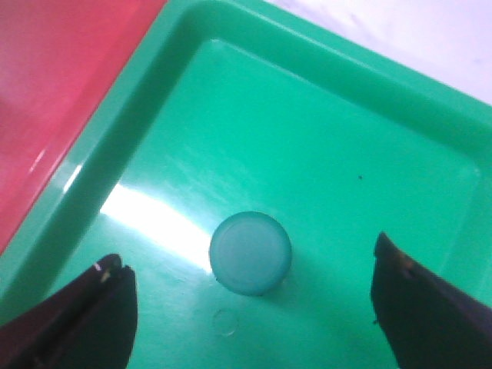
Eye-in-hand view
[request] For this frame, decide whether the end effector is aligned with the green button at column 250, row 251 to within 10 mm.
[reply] No.
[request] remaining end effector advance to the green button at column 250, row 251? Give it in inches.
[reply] 2.1
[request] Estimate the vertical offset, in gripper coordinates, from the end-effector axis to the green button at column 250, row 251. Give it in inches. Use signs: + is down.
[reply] 0.9
